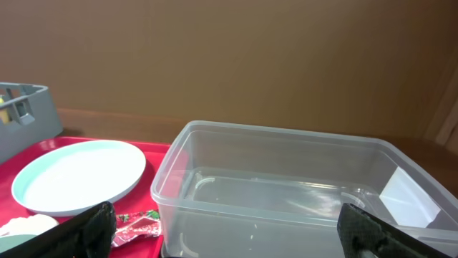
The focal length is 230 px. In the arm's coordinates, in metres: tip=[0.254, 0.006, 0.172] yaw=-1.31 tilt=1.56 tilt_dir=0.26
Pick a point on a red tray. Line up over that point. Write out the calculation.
Red tray: pixel (132, 201)
Going straight down, the gripper lands: below the image
Offset right in the image ≈ -0.128 m
Offset up in the image ≈ 0.189 m
Image right, in the arm's axes = (cos(yaw), sin(yaw)) = (cos(-1.31), sin(-1.31)) = (0.258, -0.966)
Image up, in the arm's axes = (-sin(yaw), cos(yaw)) = (0.966, 0.258)
Move = offset right * image right + offset up * image up = -0.128 * (0.258, -0.966) + 0.189 * (0.966, 0.258) = (0.150, 0.172) m
Target = tip + move = (0.254, 0.006) + (0.150, 0.172) = (0.404, 0.178) m
Distance to move = sqrt(0.150^2 + 0.172^2) = 0.228 m
Already lined up (within 0.02 m)? 0.228 >= 0.02, so no
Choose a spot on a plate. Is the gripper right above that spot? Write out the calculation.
Plate: pixel (88, 173)
Going straight down, the gripper lands: below the image
Offset right in the image ≈ -0.221 m
Offset up in the image ≈ 0.244 m
Image right, in the arm's axes = (cos(yaw), sin(yaw)) = (cos(-1.31), sin(-1.31)) = (0.258, -0.966)
Image up, in the arm's axes = (-sin(yaw), cos(yaw)) = (0.966, 0.258)
Move = offset right * image right + offset up * image up = -0.221 * (0.258, -0.966) + 0.244 * (0.966, 0.258) = (0.179, 0.276) m
Target = tip + move = (0.254, 0.006) + (0.179, 0.276) = (0.433, 0.282) m
Distance to move = sqrt(0.179^2 + 0.276^2) = 0.329 m
Lined up (within 0.02 m)? 0.329 >= 0.02, so no
